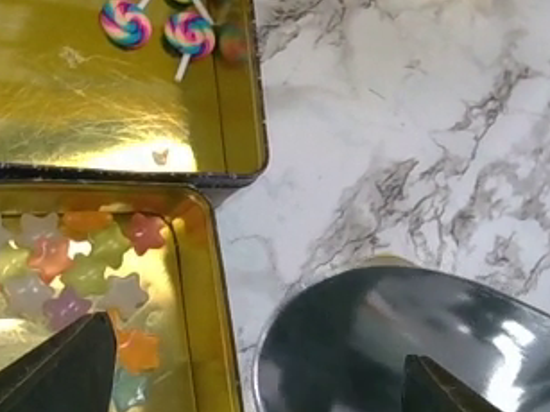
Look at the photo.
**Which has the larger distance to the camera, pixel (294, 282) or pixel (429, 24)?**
Pixel (429, 24)

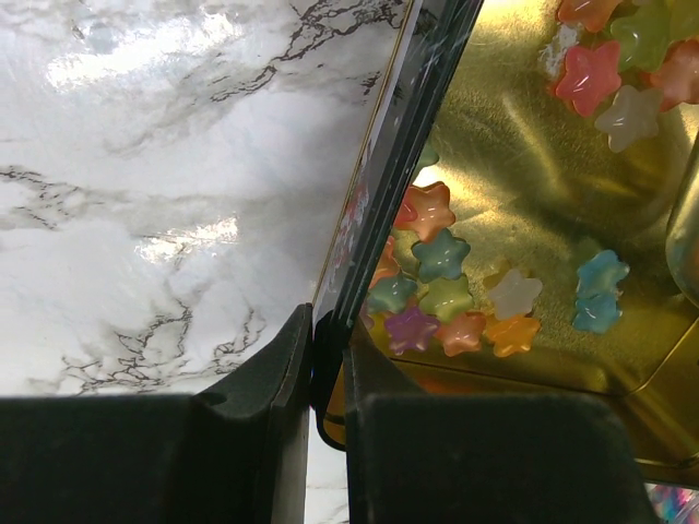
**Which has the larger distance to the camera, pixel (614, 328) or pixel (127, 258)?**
Pixel (614, 328)

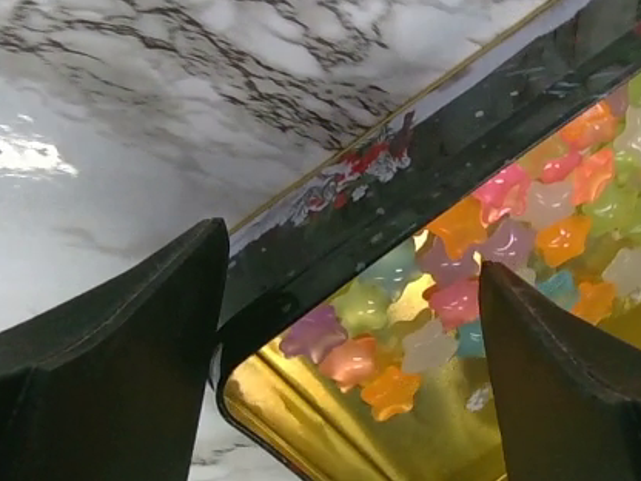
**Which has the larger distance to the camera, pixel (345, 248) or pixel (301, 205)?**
Pixel (301, 205)

